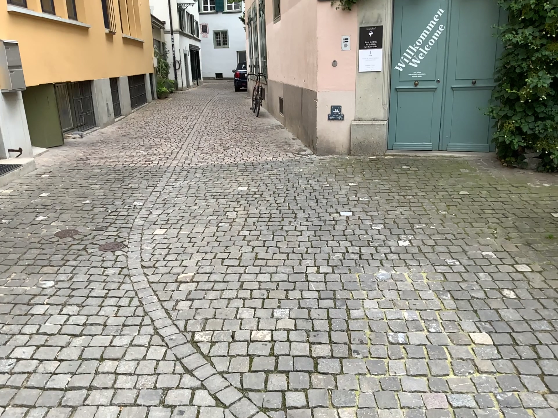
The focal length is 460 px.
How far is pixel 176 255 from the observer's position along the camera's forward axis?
11.8 feet

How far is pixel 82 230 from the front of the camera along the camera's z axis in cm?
407

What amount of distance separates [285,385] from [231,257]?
57.5 inches

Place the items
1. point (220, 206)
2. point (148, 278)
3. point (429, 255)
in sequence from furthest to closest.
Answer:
point (220, 206) → point (429, 255) → point (148, 278)

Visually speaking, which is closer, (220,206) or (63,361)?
(63,361)

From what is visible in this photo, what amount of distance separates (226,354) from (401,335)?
95cm

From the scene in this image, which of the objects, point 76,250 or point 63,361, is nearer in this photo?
point 63,361

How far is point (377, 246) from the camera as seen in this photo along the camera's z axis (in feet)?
11.9

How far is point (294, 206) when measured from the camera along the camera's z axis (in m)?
4.55

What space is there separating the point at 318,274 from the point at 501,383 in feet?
4.41

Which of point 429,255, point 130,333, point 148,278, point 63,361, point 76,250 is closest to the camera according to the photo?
point 63,361

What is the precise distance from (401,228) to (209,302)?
186 centimetres

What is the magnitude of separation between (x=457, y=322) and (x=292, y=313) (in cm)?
94

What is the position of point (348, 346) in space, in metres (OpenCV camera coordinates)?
(0.39, 0.72, 2.45)

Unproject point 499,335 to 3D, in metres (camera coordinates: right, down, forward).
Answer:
(1.20, 0.68, 2.48)

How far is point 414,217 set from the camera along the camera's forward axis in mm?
4148

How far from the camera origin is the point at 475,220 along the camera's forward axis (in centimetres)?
405

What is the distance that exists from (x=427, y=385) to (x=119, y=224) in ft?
10.0

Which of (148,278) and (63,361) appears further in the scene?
(148,278)

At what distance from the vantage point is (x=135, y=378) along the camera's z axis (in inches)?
87.4

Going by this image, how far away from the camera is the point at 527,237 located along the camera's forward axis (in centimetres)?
365

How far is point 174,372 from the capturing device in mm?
2273

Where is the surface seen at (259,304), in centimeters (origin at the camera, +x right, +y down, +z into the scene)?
(-9, 59, 285)
